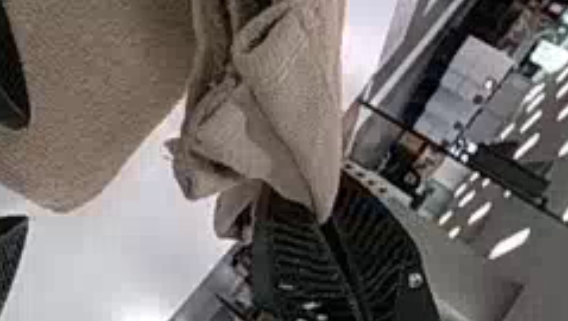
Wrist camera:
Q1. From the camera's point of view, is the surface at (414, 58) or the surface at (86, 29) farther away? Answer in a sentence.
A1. Between the surface at (86, 29) and the surface at (414, 58), the greater distance from the camera belongs to the surface at (414, 58).

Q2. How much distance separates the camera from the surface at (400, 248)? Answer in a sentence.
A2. The surface at (400, 248) lies at roughly 7.5 inches from the camera.

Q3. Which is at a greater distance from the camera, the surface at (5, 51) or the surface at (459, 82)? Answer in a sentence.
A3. Of the surface at (5, 51) and the surface at (459, 82), the one farther from the camera is the surface at (459, 82).

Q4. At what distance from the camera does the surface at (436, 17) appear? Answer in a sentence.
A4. Looking through the camera, the surface at (436, 17) is about 237.1 inches away.

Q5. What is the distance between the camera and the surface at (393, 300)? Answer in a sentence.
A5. The camera is separated from the surface at (393, 300) by 7.3 inches.

